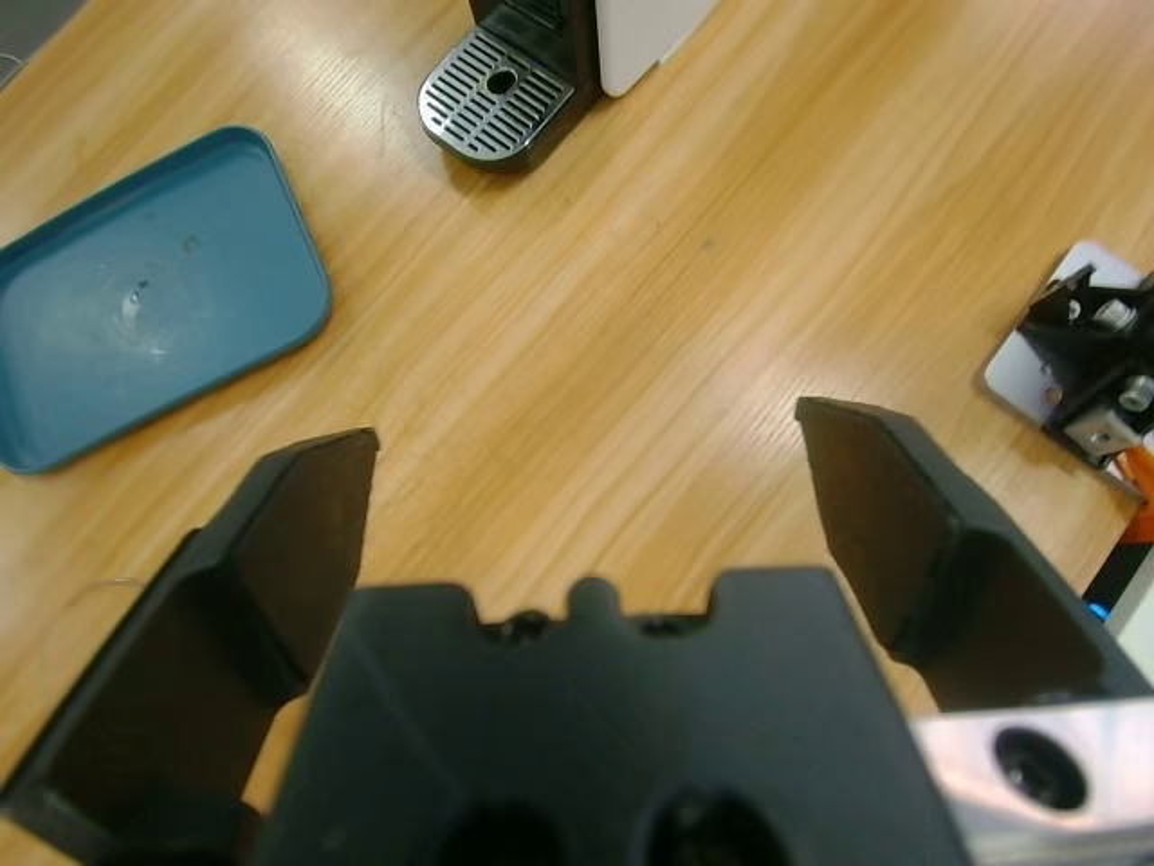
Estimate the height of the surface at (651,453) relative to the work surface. 0.000 metres.
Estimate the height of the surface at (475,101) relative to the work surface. 0.024 metres.
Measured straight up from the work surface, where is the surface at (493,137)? 0.024 metres.
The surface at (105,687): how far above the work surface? 0.248 metres.
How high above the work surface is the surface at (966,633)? 0.221 metres.
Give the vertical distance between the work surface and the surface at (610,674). 0.252 metres.
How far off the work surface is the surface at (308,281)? 0.000 metres.
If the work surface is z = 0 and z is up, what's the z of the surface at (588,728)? 0.256 metres.
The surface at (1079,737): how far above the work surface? 0.251 metres.
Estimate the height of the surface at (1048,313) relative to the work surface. 0.023 metres.
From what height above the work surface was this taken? 0.303 metres.
